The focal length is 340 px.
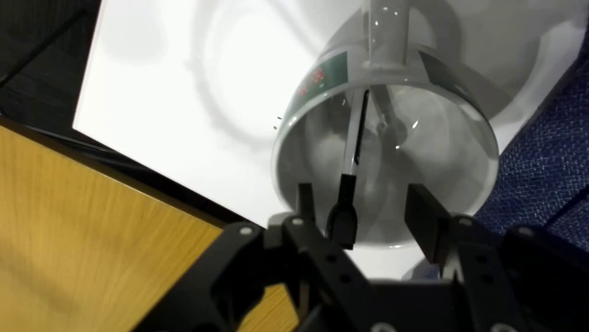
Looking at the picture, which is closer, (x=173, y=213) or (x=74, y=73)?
(x=173, y=213)

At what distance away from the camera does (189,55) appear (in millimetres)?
250

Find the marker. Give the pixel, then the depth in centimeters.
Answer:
(349, 185), 19.9 centimeters

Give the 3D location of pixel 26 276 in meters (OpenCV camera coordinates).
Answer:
(-0.397, 0.161, 0.497)

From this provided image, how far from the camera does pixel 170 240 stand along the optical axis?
39.8 centimetres

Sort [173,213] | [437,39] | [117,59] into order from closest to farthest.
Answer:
[437,39], [117,59], [173,213]

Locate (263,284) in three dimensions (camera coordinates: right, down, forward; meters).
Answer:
(-0.012, 0.042, 0.119)

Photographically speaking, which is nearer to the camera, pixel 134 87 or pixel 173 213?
pixel 134 87

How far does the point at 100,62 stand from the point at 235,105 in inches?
4.31

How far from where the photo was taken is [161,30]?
24.1cm

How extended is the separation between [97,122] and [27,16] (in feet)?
3.704

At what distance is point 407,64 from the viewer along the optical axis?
0.513 ft

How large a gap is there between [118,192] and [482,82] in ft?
1.141

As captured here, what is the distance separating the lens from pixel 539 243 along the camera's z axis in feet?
0.361

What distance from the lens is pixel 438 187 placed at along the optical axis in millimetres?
226

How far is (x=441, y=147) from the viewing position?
22.9cm

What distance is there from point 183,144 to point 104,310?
15.60 inches

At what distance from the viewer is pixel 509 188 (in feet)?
0.862

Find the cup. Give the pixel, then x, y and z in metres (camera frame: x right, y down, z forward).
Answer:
(414,156), at (0.087, -0.007, 0.250)
